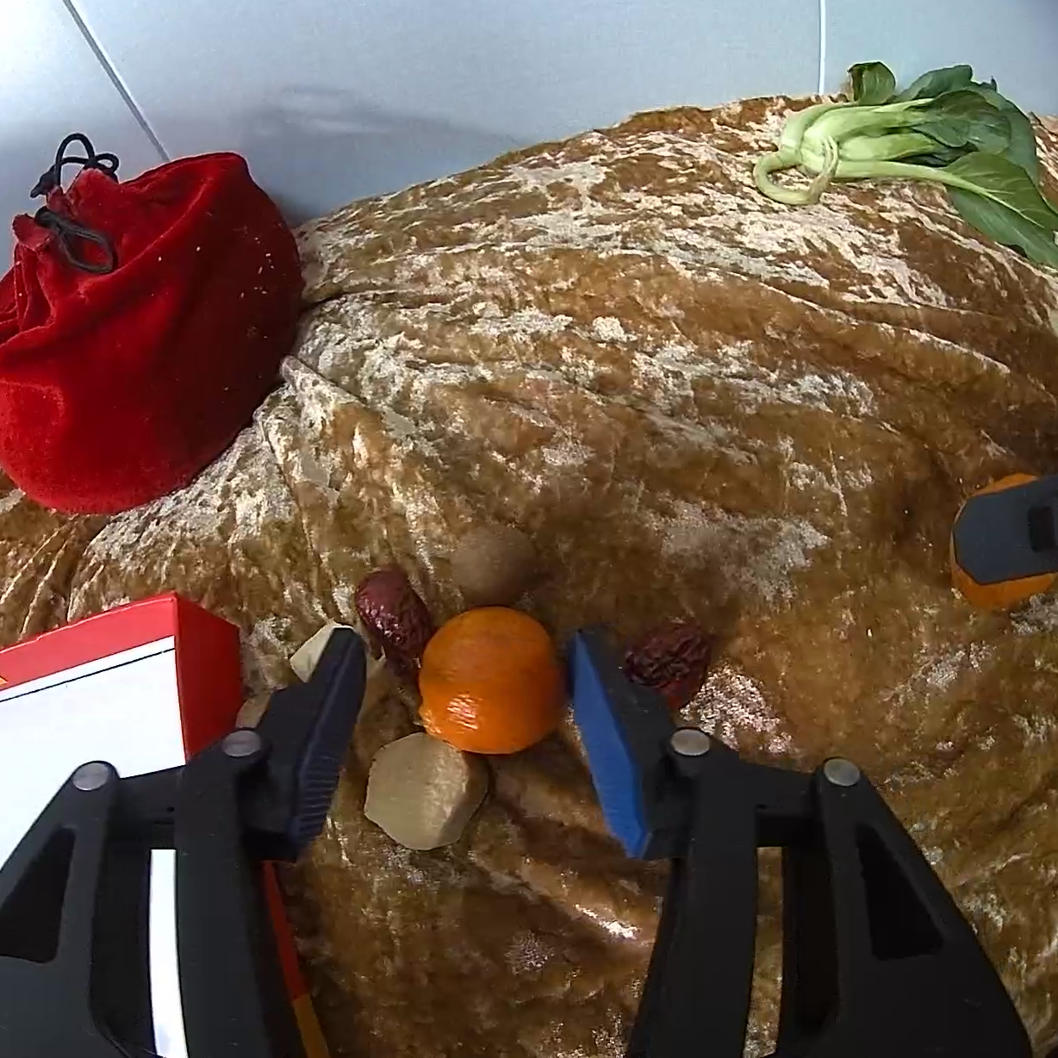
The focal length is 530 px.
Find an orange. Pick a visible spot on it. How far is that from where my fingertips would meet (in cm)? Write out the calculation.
Where the fingertips would meet: at (465, 642), depth ≈ 13.1 cm
Orange: at (493, 693), depth ≈ 10.6 cm
Forward = object depth - fingertip depth = 10.6 - 13.1 = -2.5 cm
Right of the fingertips ≈ 0.6 cm
Down from the fingertips ≈ 0.5 cm
Straight-line distance = √(forward² + right² + down²) = √((-2.5)² + 0.6² + 0.5²) = 2.6 cm
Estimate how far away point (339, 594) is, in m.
0.14
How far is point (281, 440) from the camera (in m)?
0.17
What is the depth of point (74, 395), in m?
0.14
